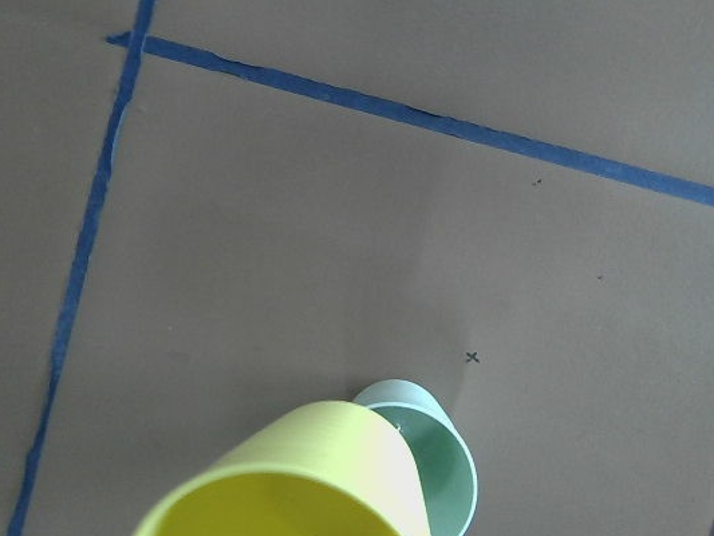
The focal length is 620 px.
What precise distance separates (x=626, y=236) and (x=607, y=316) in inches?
1.83

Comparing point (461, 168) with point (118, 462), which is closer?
point (461, 168)

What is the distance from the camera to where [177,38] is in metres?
0.355

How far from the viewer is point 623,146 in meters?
0.341

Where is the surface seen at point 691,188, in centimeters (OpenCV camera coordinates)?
(18.6, -4.4, 34.0)

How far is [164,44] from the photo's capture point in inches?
14.02

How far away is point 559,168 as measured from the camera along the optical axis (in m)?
0.344

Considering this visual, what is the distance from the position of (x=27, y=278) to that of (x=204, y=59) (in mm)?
166

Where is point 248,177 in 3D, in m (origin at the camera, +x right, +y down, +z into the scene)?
(-0.062, -0.052, 0.357)

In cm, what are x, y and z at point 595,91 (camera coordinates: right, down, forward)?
(13.2, -9.8, 34.0)

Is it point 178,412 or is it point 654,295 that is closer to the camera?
point 654,295

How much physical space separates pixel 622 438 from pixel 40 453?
0.344m

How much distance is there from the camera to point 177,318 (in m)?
0.366

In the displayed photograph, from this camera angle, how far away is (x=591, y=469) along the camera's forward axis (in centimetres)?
35.5

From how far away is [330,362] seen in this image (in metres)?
0.361

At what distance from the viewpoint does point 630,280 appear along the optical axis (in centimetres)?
34.6

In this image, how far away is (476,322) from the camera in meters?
0.353

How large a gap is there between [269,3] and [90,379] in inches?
9.57

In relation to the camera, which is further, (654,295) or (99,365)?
(99,365)

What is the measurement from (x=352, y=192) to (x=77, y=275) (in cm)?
17.0

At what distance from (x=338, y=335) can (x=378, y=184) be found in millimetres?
90
